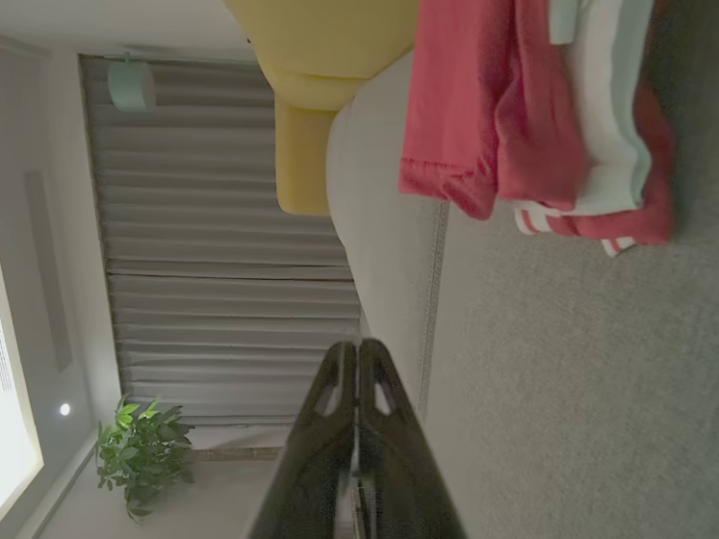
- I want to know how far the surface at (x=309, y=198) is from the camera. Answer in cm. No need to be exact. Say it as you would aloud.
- Two hundred ninety-three centimetres
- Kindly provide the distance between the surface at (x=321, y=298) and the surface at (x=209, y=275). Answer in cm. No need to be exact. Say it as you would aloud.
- Ninety-two centimetres
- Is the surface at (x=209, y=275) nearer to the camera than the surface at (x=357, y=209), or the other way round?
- The surface at (x=357, y=209)
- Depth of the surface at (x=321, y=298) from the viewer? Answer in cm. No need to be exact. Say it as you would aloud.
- Three hundred ninety-two centimetres
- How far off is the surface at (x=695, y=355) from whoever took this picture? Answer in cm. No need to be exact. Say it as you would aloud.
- Thirteen centimetres
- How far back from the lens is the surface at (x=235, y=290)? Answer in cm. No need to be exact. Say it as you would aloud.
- Three hundred eighty-five centimetres
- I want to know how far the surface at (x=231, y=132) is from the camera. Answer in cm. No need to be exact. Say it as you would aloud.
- Three hundred fifty-six centimetres
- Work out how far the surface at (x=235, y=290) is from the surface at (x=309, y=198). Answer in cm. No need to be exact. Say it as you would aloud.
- One hundred thirty-one centimetres
